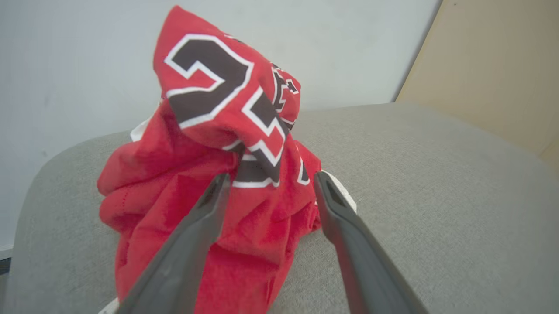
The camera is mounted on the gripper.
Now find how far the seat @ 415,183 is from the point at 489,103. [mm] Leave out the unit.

603

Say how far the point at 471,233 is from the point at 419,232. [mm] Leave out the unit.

62

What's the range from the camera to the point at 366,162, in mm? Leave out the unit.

293

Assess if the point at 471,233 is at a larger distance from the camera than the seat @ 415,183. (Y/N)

N

